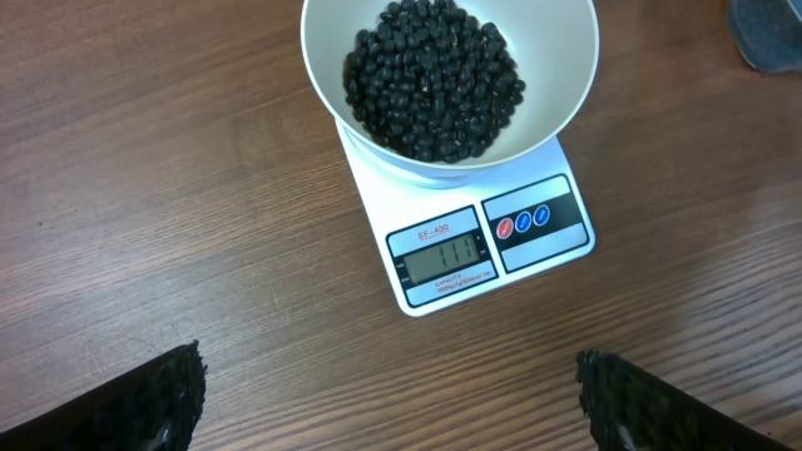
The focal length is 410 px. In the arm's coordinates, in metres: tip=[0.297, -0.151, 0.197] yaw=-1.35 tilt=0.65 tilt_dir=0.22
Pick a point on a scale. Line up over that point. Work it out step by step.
Scale: pixel (474, 232)
Spot straight below the gripper: (400, 327)
Gap right in the image: about 0.052 m
Gap up in the image: about 0.068 m
Image right, in the arm's axes = (cos(yaw), sin(yaw)) = (cos(-1.35), sin(-1.35)) = (0.219, -0.976)
Image up, in the arm's axes = (-sin(yaw), cos(yaw)) = (0.976, 0.219)
Move = gap right * image right + gap up * image up = 0.052 * (0.219, -0.976) + 0.068 * (0.976, 0.219) = (0.078, -0.036) m
Goal = tip + move = (0.297, -0.151) + (0.078, -0.036) = (0.375, -0.187) m
Length of the move = sqrt(0.078^2 + (-0.036)^2) = 0.086 m
Lined up before moving (within 0.02 m)? 0.086 >= 0.02, so no
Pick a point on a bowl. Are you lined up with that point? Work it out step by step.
Bowl: pixel (546, 26)
Spot straight below the gripper: (400, 327)
Gap right in the image: about 0.094 m
Gap up in the image: about 0.196 m
Image right, in the arm's axes = (cos(yaw), sin(yaw)) = (cos(-1.35), sin(-1.35)) = (0.219, -0.976)
Image up, in the arm's axes = (-sin(yaw), cos(yaw)) = (0.976, 0.219)
Move = gap right * image right + gap up * image up = 0.094 * (0.219, -0.976) + 0.196 * (0.976, 0.219) = (0.212, -0.049) m
Goal = tip + move = (0.297, -0.151) + (0.212, -0.049) = (0.509, -0.200) m
Length of the move = sqrt(0.212^2 + (-0.049)^2) = 0.218 m
Lined up (within 0.02 m)? 0.218 >= 0.02, so no
